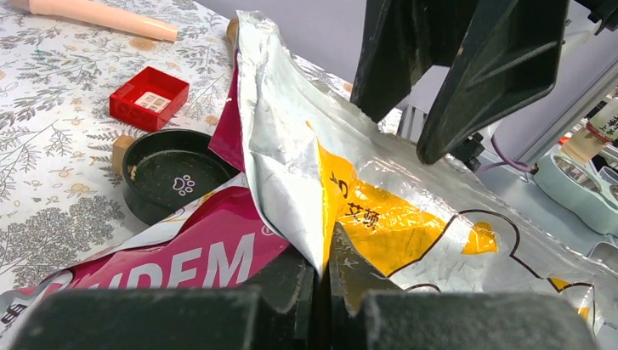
Tell which is farther away: point (540, 66) or point (128, 86). Format: JSON

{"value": "point (128, 86)"}

Can you tell how far point (120, 228) is from the camera, in centimeters? Format: JSON

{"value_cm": 39.0}

Relative to the camera, is point (359, 161) nearer than point (315, 3)? Format: JSON

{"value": true}

For my depth test, please say which of point (395, 65) and point (313, 21) is the farther object. Format: JSON

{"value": "point (313, 21)"}

Find the distance between point (395, 65) and point (359, 161). In centimeters, please. Format: JSON

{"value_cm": 6.2}

